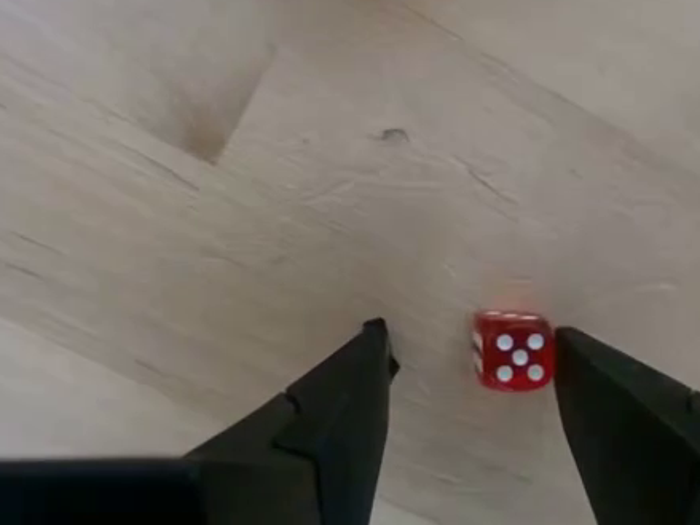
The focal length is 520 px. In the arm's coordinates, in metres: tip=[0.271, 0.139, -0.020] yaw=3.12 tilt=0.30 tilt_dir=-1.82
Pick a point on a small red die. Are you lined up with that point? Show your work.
Small red die: pixel (514, 342)
Spot straight below the gripper: (479, 347)
Gap right in the image ≈ 0.005 m
Gap up in the image ≈ 0.002 m
Image right, in the arm's axes = (cos(yaw), sin(yaw)) = (cos(3.12), sin(3.12)) = (-1.000, 0.022)
Image up, in the arm's axes = (-sin(yaw), cos(yaw)) = (-0.022, -1.000)
Move = gap right × image right + gap up × image up = 0.005 × (-1.000, 0.022) + 0.002 × (-0.022, -1.000) = (-0.005, -0.002) m
Target = tip + move = (0.271, 0.139) + (-0.005, -0.002) = (0.266, 0.137) m
Distance to move = √((-0.005)² + (-0.002)²) = 0.005 m
Lined up (within 0.02 m)? 0.005 < 0.02, so yes
